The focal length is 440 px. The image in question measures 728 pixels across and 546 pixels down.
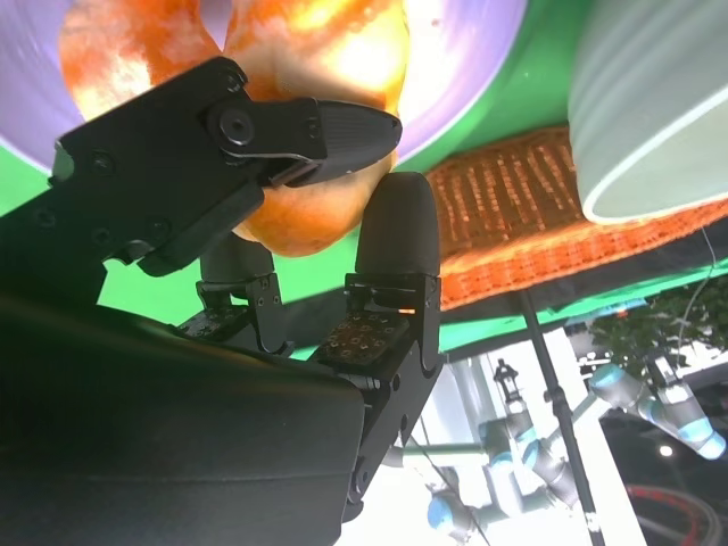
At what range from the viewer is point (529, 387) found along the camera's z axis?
5.917ft

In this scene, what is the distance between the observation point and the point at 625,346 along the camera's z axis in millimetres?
3650

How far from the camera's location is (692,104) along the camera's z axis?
12.4 cm

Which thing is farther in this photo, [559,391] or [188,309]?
[559,391]

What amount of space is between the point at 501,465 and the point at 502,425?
12.2 cm

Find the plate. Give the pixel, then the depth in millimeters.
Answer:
[479, 57], 199 millimeters

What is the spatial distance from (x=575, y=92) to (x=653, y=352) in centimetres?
117.8

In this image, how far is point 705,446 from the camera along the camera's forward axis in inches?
43.00

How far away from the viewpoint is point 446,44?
0.627 ft

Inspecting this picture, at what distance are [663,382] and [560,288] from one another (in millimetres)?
453

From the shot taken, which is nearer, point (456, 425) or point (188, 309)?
point (188, 309)

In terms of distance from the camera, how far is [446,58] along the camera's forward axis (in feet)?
0.651

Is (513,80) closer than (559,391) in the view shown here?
Yes

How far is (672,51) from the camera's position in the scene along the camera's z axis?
131 millimetres

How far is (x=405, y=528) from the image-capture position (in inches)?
68.14

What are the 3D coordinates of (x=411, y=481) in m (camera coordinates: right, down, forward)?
(0.166, 0.847, 1.778)

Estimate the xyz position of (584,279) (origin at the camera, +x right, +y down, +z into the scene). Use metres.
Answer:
(0.454, 0.015, 0.933)

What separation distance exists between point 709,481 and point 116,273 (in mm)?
5813
